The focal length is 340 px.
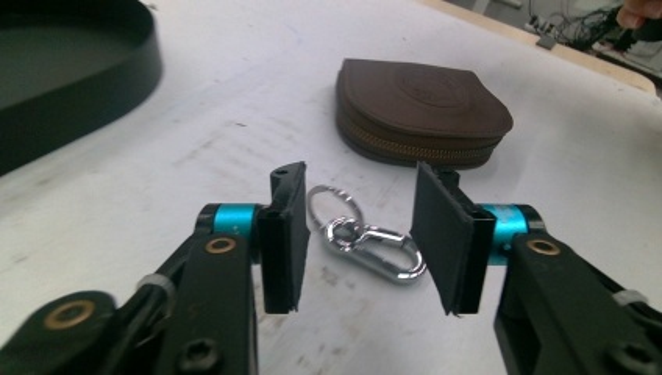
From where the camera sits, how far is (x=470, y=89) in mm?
226

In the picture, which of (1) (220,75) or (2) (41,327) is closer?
(2) (41,327)

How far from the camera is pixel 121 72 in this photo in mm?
180

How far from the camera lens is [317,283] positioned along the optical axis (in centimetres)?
14.4

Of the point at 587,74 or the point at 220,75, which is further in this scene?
the point at 587,74

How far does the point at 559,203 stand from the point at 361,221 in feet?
0.424

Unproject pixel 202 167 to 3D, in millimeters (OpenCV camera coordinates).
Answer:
(-68, -10, 178)

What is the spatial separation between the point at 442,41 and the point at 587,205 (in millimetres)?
217

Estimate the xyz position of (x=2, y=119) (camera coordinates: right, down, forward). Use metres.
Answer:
(-0.140, -0.029, 0.144)

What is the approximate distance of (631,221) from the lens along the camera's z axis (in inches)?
8.06

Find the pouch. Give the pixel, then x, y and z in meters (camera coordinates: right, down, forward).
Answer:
(422, 110), at (0.053, -0.045, 0.199)

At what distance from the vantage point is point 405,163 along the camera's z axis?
0.658 feet

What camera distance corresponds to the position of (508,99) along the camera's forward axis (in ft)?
0.932

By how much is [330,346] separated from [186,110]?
160mm

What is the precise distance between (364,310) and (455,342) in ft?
0.127

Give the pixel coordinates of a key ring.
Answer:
(375, 249)

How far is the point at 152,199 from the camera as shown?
0.523 feet

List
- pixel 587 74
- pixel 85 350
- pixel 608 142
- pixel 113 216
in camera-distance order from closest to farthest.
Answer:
pixel 85 350 → pixel 113 216 → pixel 608 142 → pixel 587 74

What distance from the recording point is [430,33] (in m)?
0.355
